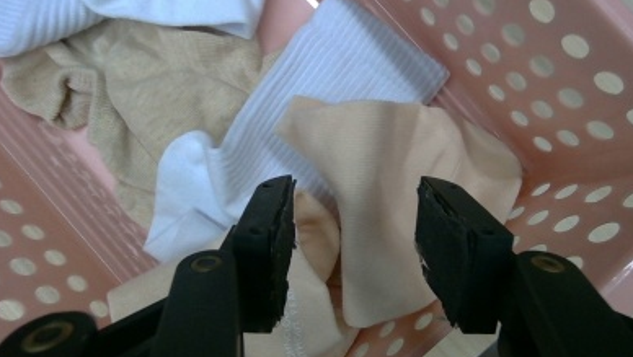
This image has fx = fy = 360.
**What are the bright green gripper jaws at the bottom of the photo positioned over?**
The gripper jaws are black, not bright green, and they are over a peach-coloured piece of fabric.

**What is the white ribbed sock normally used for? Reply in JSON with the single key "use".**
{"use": "covering and warming a foot"}

**Work out how far the white ribbed cloth @ (x=340, y=77) is from the camera's viewpoint. Report lengths in cm.**
About 16.4 cm

**How far is it from pixel (x=539, y=287) over to the white ribbed cloth @ (x=340, y=77) in cm?**
About 12.6 cm

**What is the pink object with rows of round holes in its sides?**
A plastic basket

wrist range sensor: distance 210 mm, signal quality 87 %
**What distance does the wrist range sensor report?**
210 mm

